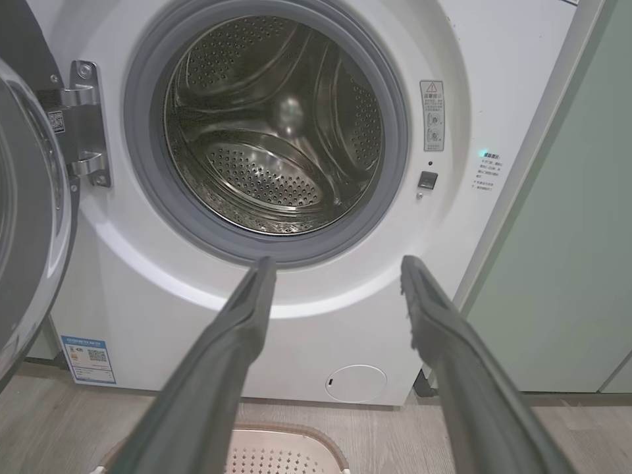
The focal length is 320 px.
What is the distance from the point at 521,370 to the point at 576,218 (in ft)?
1.112

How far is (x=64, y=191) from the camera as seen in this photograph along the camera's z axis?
0.864 feet

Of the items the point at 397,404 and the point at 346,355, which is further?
the point at 397,404

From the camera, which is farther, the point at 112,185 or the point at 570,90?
the point at 112,185

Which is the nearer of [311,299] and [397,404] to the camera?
[311,299]

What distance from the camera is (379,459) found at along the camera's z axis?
57.7cm

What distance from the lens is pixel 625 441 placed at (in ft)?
2.142

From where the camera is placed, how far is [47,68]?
1.034 ft

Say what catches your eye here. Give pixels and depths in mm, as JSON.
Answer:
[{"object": "white washing machine", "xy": [507, 79], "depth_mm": 332}, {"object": "cream basket", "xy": [287, 450], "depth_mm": 468}]

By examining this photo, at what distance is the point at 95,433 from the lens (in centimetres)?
56.6

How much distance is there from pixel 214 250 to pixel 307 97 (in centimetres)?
39.3

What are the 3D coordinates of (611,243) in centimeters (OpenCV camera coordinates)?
(46.0, 1.1, 45.5)

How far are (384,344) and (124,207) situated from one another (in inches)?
17.29

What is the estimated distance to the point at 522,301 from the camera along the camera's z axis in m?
0.507

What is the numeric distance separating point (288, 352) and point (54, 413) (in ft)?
1.369

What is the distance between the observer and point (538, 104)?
0.345m

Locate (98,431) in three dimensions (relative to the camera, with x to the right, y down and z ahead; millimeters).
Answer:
(-361, 324, 568)

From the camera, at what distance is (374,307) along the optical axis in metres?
0.502
